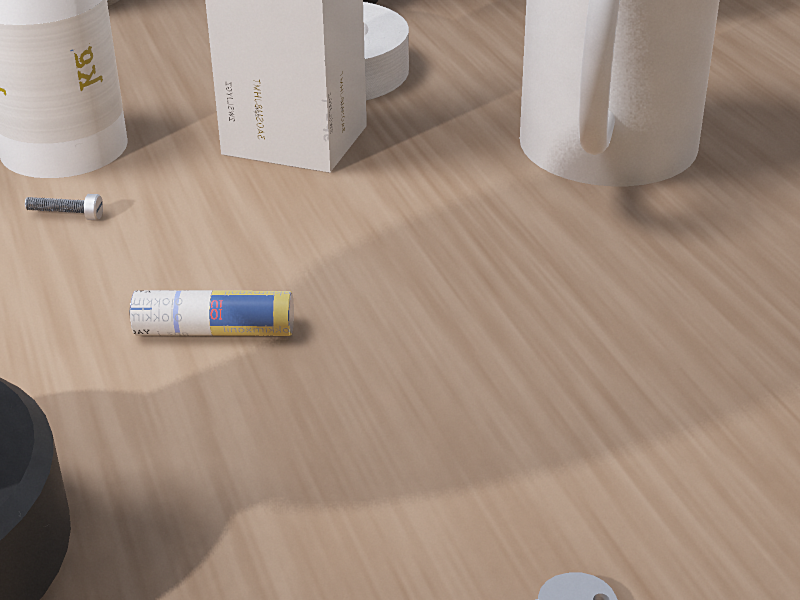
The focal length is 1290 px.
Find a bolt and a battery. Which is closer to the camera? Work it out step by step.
Bolt: pixel (68, 205), depth ≈ 46.5 cm
Battery: pixel (212, 313), depth ≈ 40.1 cm
Compare the depths: 40.1 < 46.5
Answer: battery
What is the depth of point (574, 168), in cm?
48.5
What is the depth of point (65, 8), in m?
0.46
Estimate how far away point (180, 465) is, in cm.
36.1
